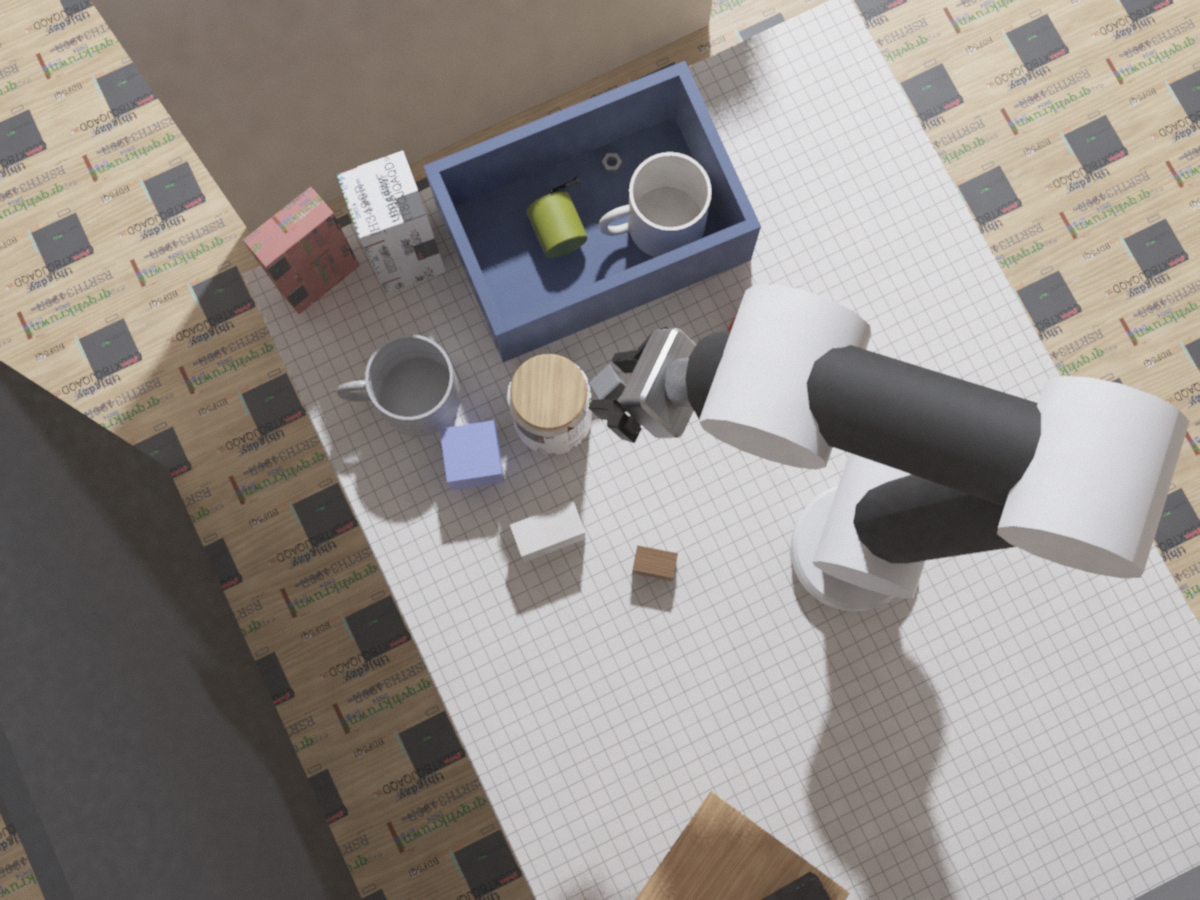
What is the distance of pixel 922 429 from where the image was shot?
3.813 ft

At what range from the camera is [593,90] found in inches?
99.99

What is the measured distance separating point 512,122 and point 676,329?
1.27m

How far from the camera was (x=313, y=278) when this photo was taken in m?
1.75

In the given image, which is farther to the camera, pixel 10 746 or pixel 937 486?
pixel 937 486

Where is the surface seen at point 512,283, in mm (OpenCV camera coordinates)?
(-97, -185, 1817)

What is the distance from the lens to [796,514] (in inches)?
69.76

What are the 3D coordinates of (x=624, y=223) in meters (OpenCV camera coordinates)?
(0.027, -0.254, 1.829)

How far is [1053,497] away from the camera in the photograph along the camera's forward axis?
43.16 inches

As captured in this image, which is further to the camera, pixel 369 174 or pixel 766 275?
pixel 766 275

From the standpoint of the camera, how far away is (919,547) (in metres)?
1.41

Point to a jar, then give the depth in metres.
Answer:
(550, 404), 1.661 metres

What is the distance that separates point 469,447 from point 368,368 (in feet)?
0.44

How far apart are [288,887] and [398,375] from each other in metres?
0.62

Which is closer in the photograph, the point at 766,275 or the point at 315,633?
the point at 766,275

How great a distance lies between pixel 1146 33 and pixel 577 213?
47.33 inches

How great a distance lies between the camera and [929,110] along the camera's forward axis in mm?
2532

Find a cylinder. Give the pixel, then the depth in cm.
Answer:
(556, 224), 177.6 cm

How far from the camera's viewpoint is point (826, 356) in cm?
121.1
